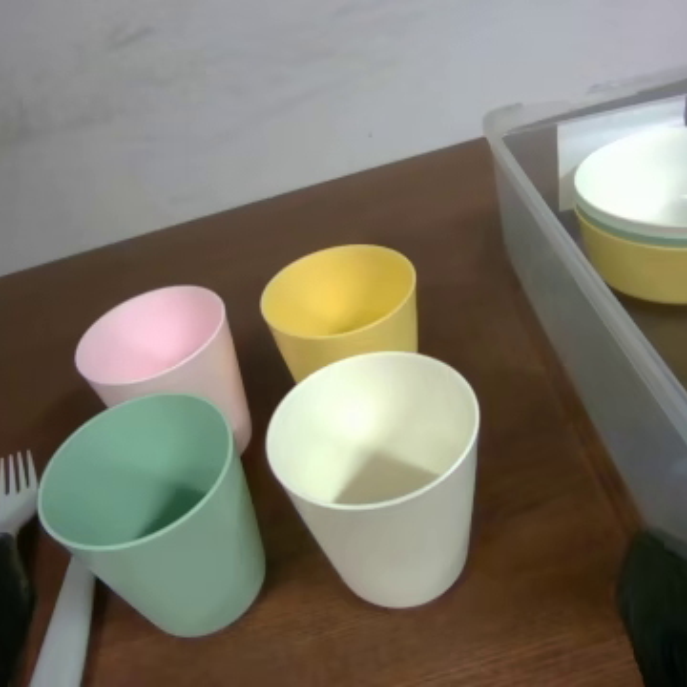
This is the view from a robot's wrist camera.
1. Suppose the yellow cup at (338, 298) is moved to where the green cup at (147, 512) now sits. Which way does it go in the image, right or left?
left
2. Excluding the object nearer the left edge of the view, which one remains, the yellow cup at (338, 298) or the pink cup at (157, 350)?
the yellow cup
3. Taking leftward in the camera view as positive, is the sideways position of the pink cup at (157, 350) minus that of the gripper positive or negative?
positive
4. Reading the photo right to left like a line of Arabic text, do you come to the green cup at (147, 512) after or before the photo's centre?
after
